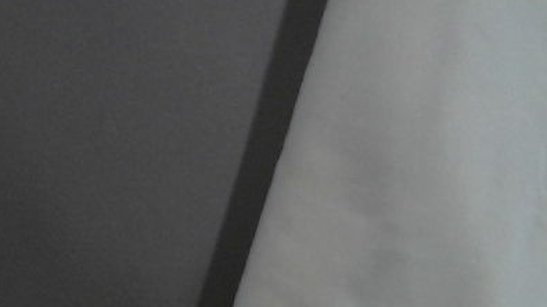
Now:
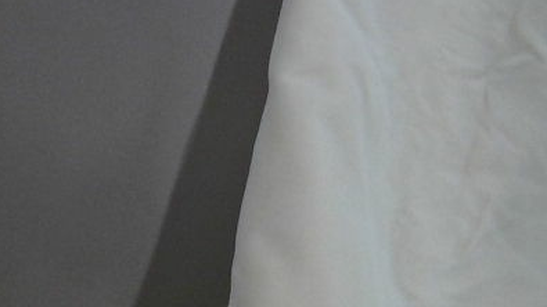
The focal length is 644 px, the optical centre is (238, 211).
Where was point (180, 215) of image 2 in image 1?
[274, 93]
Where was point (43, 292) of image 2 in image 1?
[90, 198]
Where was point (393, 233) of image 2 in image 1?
out of view
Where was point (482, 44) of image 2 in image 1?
out of view
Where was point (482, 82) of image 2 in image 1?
out of view
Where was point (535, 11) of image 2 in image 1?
out of view
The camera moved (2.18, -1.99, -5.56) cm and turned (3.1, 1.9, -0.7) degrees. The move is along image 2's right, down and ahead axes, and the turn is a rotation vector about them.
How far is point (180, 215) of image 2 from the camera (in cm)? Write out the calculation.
Match in image 1: (274, 93)
Lens distortion: small
Corrected for the turn = (274, 93) rotated by (-3.1, -1.9, 0.7) degrees = (254, 129)
Shift in y = 129 − 215 = -86 px
Pixels from centre = 129 − 211 = -82 px
Depth = (focal length × move down − pixels from centre × move ahead) ÷ shift = (644 × (-1.99) − (-82) × (-5.56)) ÷ (-86) = (-1281.56 − 455.92) ÷ (-86) = -1737.48 ÷ (-86) = 20.2 cm
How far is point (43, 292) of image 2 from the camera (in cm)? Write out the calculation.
Match in image 1: (90, 198)
Lens distortion: small
Corrected for the turn = (90, 198) rotated by (-3.1, -1.9, 0.7) degrees = (67, 231)
Shift in y = 231 − 292 = -61 px
Pixels from centre = 231 − 211 = 20 px
Depth = (focal length × move down − pixels from centre × move ahead) ÷ shift = (644 × (-1.99) − 20 × (-5.56)) ÷ (-61) = (-1281.56 − (-111.2)) ÷ (-61) = -1170.36 ÷ (-61) = 19.2 cm
